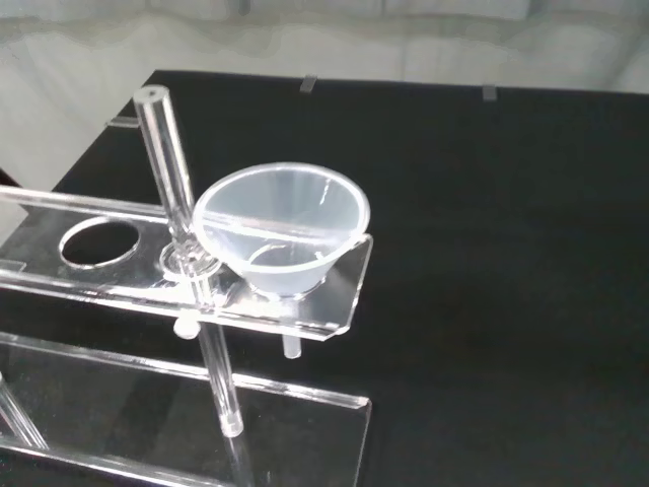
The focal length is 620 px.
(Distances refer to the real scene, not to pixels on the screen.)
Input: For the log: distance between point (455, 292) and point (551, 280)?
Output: 9.3 cm.
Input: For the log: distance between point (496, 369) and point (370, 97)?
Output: 49.0 cm.
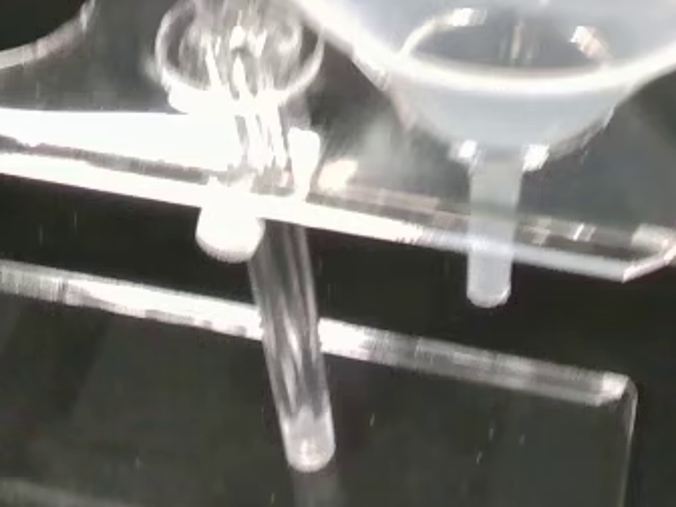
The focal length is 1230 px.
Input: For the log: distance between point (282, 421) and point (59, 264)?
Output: 12.7 cm.
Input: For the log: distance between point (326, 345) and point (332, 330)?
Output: 0.6 cm.
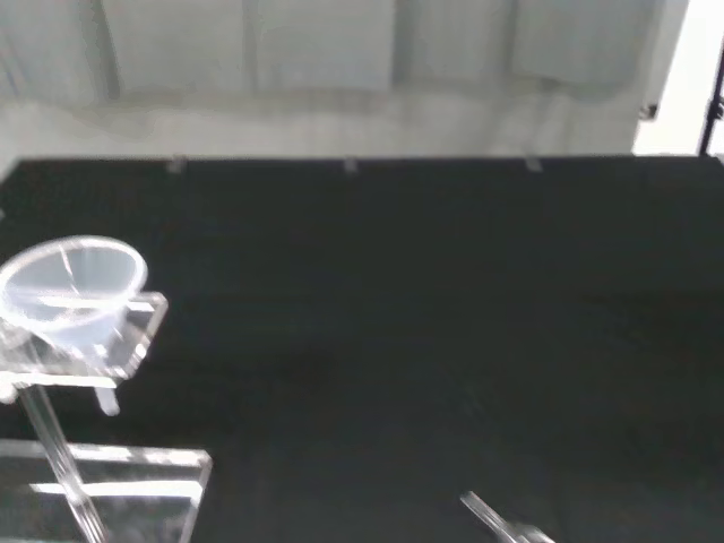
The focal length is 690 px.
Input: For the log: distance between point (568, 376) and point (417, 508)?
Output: 21.4 cm.
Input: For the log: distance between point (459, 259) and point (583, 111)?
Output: 68.9 cm.
